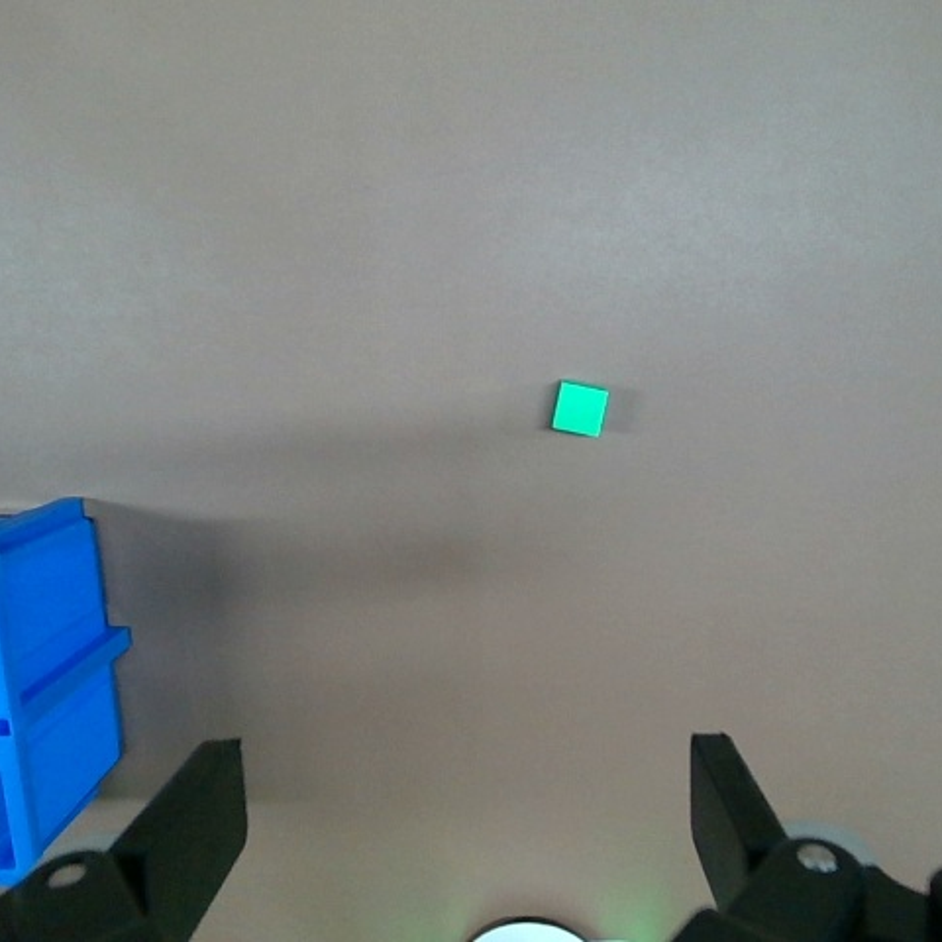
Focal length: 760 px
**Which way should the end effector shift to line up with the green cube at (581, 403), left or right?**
right

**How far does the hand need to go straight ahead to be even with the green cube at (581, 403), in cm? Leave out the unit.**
41.5

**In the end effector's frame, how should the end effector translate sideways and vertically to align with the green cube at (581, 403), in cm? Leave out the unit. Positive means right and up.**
(6.2, 6.5)

